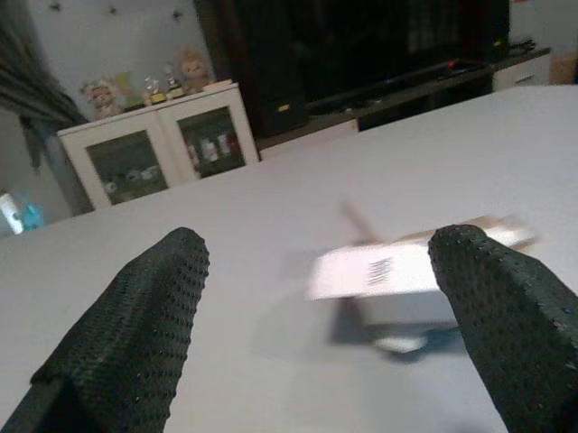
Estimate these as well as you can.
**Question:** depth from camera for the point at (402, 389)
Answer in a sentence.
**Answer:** The point at (402, 389) appears at a camera distance of 20.4 cm.

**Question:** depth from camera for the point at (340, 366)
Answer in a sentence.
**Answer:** The point at (340, 366) appears at a camera distance of 23.1 cm.

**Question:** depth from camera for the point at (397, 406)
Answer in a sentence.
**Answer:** The point at (397, 406) appears at a camera distance of 19.5 cm.

